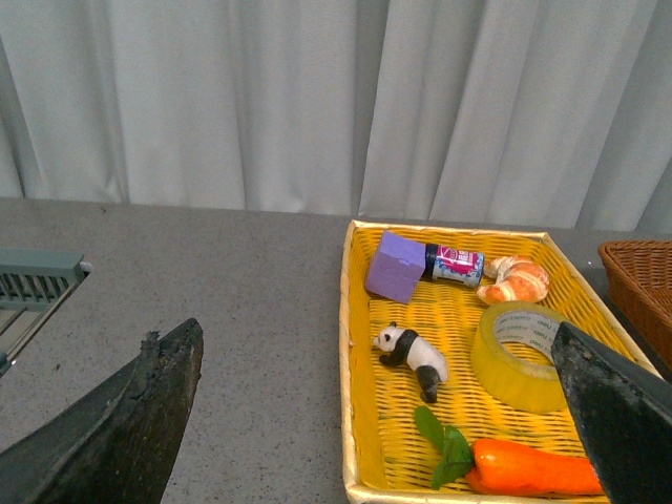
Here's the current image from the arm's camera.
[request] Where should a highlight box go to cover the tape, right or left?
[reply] right
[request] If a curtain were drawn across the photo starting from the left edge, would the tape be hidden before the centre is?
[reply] no
